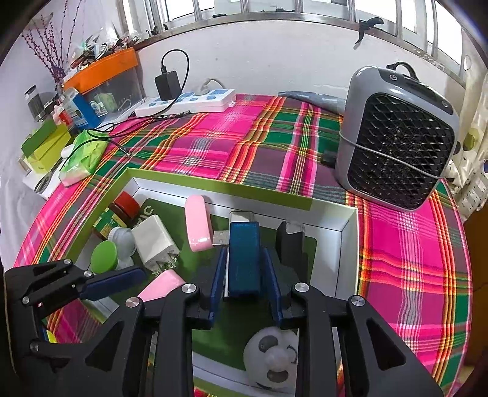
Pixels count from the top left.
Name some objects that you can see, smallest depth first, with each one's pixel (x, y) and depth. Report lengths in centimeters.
black plastic part: [289, 248], 12.0 cm
pink eraser: [200, 232], 14.1 cm
white power strip: [216, 100], 31.1 cm
black plastic part: [168, 86], 32.9 cm
black power adapter: [168, 87], 33.0 cm

